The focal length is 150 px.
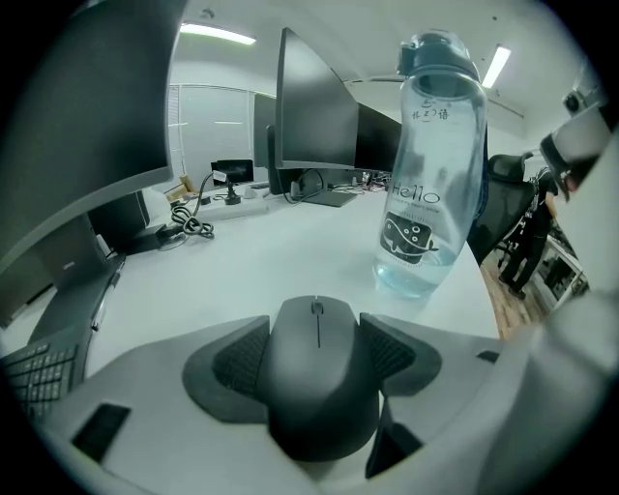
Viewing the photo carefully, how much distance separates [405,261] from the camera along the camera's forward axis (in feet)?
0.385

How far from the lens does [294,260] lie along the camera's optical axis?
7.58 inches

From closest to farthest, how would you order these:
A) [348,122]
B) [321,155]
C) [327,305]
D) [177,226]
[327,305] < [177,226] < [321,155] < [348,122]

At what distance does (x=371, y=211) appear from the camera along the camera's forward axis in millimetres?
410

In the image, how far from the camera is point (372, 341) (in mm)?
73

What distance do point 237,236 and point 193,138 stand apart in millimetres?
2574

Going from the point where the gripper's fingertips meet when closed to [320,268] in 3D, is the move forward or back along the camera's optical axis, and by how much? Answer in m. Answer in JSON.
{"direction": "forward", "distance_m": 0.069}

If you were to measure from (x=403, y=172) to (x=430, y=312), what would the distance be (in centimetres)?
13.6

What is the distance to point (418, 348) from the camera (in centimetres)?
4.1

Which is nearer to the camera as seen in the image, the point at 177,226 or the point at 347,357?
the point at 347,357

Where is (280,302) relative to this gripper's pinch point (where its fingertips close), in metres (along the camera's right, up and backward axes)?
(-0.038, 0.000, -0.023)

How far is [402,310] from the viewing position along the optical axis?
0.398ft

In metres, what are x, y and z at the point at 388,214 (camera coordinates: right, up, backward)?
(0.071, 0.030, -0.126)

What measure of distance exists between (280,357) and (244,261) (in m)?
0.148

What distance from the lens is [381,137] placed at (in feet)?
2.319

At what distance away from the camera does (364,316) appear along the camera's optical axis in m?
0.089

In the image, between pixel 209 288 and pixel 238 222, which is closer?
pixel 209 288

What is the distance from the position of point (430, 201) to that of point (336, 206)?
0.354m

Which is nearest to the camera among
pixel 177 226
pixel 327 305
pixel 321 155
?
pixel 327 305

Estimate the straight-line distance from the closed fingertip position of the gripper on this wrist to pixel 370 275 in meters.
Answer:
0.088

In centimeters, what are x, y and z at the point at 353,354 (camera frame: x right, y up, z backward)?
(2.3, -6.0, -6.9)

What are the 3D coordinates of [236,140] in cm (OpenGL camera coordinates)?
(-129.4, 180.3, -200.9)

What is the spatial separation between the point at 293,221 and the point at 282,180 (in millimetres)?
256

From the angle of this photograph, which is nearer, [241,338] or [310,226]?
[241,338]

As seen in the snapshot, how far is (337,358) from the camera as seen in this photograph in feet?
0.212

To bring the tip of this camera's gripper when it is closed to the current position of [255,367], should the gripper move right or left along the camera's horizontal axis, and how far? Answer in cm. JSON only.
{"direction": "left", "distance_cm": 3.9}

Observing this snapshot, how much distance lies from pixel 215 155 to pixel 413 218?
2.773 m
